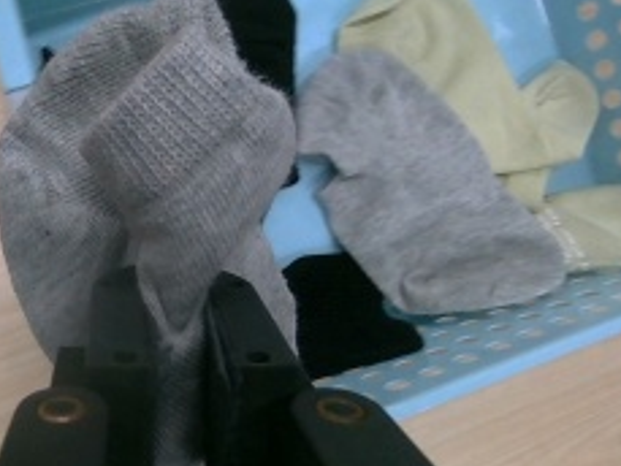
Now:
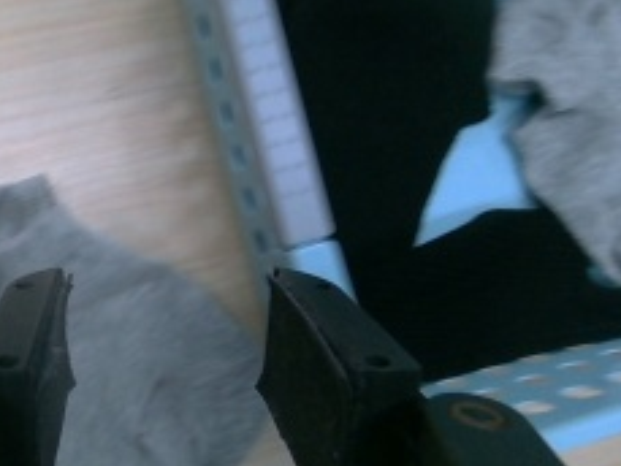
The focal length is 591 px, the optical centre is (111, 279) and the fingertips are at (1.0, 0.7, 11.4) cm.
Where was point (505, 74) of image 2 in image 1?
[304, 148]
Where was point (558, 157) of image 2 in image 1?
[355, 210]
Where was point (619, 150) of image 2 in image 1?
[397, 205]
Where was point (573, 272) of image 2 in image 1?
[370, 304]
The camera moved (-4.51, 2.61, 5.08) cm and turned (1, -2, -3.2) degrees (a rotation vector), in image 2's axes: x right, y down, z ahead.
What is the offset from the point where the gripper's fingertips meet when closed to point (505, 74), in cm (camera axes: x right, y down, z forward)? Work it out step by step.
Match in image 1: (304, 148)
Lens distortion: small
Without the rotation = (304, 148) rotated by (-1, 2, 3.2) degrees = (333, 169)
Parallax in x = 333 - 505 = -172 px
Pixels from centre = 333 - 111 = 222 px
Depth = (focal length · move right - pixels from centre · move ahead) / parallax = (591 · (-4.51) - 222 · 5.08) / (-172) = (-2665.41 - 1127.76) / (-172) = -3793.17 / (-172) = 22.1 cm
Right of the camera ≈ 14.9 cm
Down from the camera ≈ -7.8 cm
Offset = (right, down, depth) - fingertips = (14.9, -7.8, 22.1) - (1.0, 0.7, 11.4) = (13.9, -8.5, 10.7) cm
Would closing now pinch that exact spot? no
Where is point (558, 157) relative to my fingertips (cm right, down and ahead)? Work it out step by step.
Match in image 1: (355, 210)
Lens distortion: small
Without the rotation = (355, 210) rotated by (-1, 2, 3.2) degrees = (382, 234)
Parallax in x = 382 - 558 = -176 px
Pixels from centre = 382 - 111 = 271 px
Depth = (focal length · move right - pixels from centre · move ahead) / parallax = (591 · (-4.51) - 271 · 5.08) / (-176) = (-2665.41 - 1376.68) / (-176) = -4042.09 / (-176) = 23.0 cm
Right of the camera ≈ 17.6 cm
Down from the camera ≈ -4.8 cm
Offset = (right, down, depth) - fingertips = (17.6, -4.8, 23.0) - (1.0, 0.7, 11.4) = (16.6, -5.5, 11.6) cm
Would closing now pinch that exact spot? no
